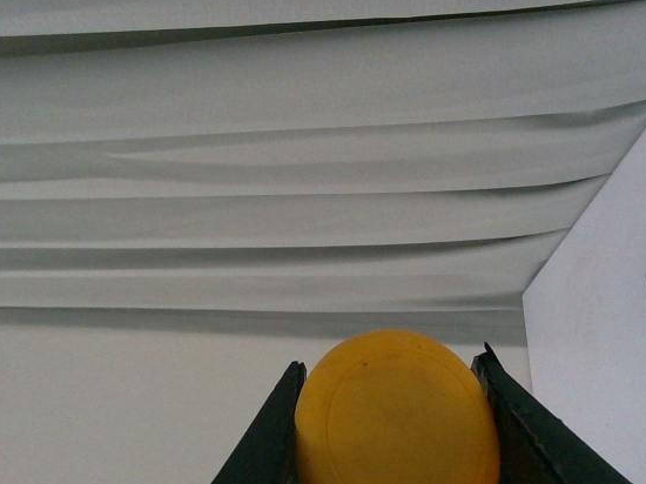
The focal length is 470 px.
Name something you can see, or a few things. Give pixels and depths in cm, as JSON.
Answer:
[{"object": "yellow cap", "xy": [397, 437], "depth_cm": 7.5}]

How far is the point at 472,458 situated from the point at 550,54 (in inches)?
13.60

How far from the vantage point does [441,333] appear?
827 mm

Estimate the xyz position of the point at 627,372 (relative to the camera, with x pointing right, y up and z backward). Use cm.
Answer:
(31.4, -13.5, -46.5)

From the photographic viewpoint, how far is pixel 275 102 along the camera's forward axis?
1.210ft

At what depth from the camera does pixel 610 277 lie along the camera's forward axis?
0.504 m

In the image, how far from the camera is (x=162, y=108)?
1.224 ft

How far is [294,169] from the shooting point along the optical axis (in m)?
0.468

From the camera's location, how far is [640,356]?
17.49 inches

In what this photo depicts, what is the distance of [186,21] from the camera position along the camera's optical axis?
0.985 ft

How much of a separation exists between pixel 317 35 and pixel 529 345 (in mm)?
647

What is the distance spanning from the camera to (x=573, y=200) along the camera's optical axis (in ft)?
1.775

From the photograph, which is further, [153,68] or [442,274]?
[442,274]

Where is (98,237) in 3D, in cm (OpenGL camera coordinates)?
(-28.6, 0.5, -60.0)

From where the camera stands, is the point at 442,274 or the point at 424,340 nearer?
the point at 424,340

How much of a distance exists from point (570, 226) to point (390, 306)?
0.332 meters

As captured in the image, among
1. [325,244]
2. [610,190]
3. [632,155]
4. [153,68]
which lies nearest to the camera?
[153,68]

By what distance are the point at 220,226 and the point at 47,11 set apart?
0.301 metres
